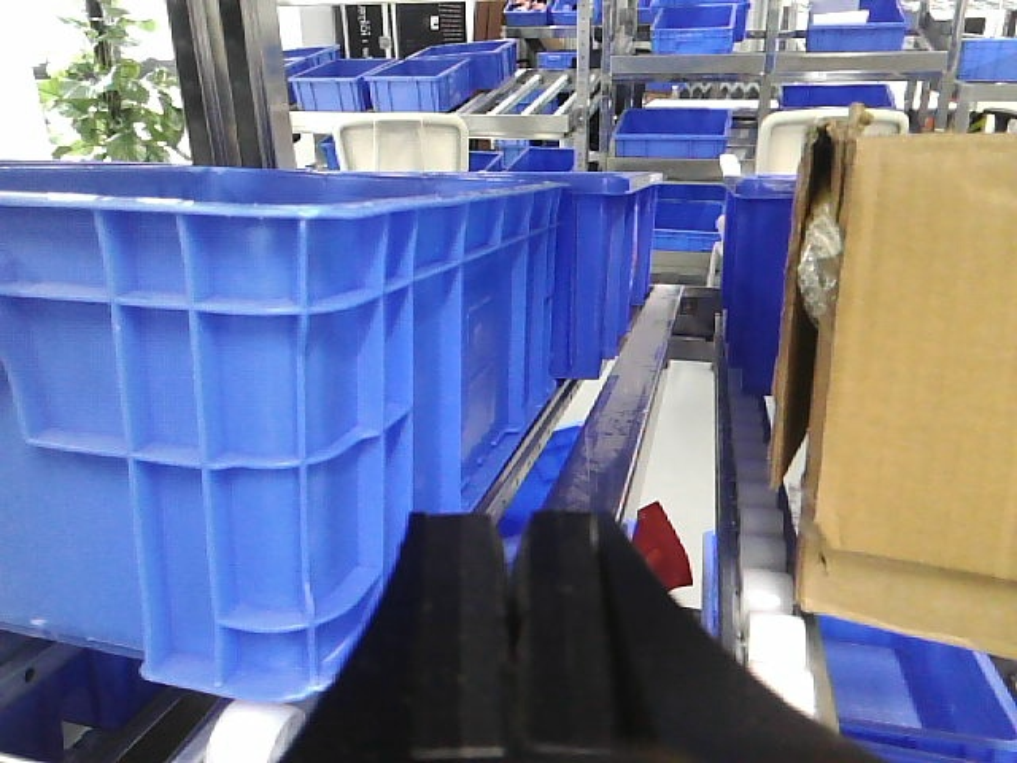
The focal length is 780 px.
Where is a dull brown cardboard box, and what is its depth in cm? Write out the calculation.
Pixel: (922, 366)
Edges: (893, 135), (893, 630)
Span in pixels = 630 - 135 = 495 px
True span ≈ 18.8 cm
Distance from the camera = focal length · true span / span in pixels = 780 · 18.8 / 495 = 29.6 cm
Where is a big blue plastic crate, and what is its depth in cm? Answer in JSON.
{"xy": [272, 399], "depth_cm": 23.4}
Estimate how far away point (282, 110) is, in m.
0.94
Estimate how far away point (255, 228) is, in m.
0.22
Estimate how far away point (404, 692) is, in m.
0.07
